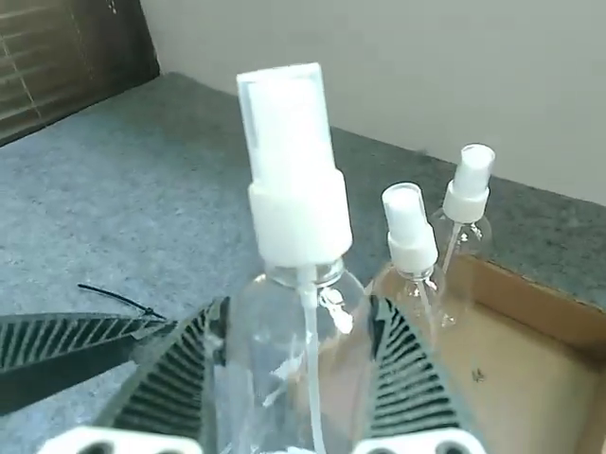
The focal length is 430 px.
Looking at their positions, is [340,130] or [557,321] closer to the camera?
[557,321]

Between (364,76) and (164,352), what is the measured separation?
0.43m

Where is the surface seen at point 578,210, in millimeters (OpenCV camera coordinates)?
(240, -16, 390)

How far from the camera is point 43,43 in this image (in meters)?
0.54

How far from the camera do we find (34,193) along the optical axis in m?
0.46

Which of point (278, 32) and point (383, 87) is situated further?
point (278, 32)

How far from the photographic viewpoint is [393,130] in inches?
18.92

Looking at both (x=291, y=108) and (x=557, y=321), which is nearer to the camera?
(x=291, y=108)

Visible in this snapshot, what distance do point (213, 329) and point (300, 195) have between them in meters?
0.04

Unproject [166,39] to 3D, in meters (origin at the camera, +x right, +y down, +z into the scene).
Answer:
(-0.219, -0.279, 0.634)

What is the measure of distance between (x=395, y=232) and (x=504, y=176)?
288 millimetres

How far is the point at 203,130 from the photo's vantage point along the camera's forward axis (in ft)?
1.77

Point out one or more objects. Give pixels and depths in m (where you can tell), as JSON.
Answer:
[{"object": "cardboard box", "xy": [535, 317], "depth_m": 0.296}, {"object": "clear bottle", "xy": [294, 311]}]

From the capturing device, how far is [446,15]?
0.38 meters

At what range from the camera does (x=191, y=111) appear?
0.58 meters

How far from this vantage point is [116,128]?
1.829 feet

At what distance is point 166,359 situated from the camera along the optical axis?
0.09 metres

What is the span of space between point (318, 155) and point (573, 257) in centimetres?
34.0
